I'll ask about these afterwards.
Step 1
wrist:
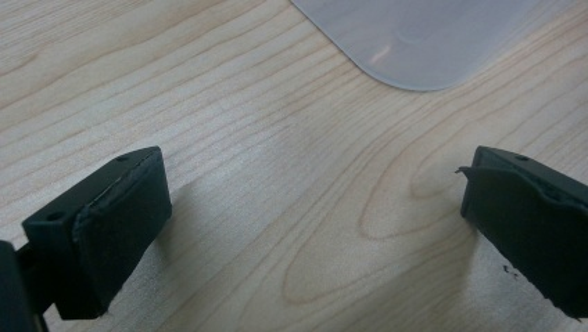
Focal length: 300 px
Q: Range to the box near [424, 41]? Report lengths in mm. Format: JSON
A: {"answer_mm": 124}
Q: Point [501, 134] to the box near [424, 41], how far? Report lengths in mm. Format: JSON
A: {"answer_mm": 48}
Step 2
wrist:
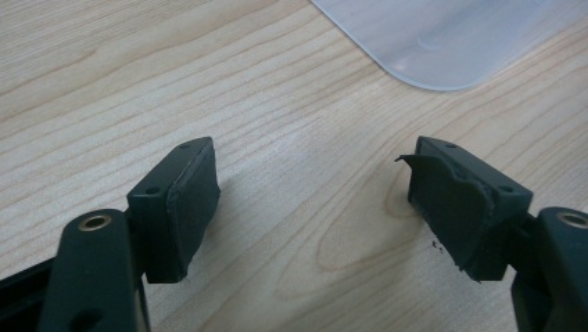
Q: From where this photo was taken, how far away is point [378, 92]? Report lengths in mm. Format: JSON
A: {"answer_mm": 128}
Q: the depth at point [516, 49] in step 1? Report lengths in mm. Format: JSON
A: {"answer_mm": 125}
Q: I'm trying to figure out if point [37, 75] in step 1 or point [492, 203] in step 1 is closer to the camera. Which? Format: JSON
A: {"answer": "point [492, 203] in step 1"}
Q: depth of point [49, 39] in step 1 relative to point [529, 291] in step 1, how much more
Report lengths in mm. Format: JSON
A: {"answer_mm": 32}
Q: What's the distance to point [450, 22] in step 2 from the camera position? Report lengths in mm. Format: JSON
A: {"answer_mm": 145}
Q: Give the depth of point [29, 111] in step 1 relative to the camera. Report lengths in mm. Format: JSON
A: {"answer_mm": 110}
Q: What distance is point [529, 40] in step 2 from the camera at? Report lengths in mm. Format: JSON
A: {"answer_mm": 142}
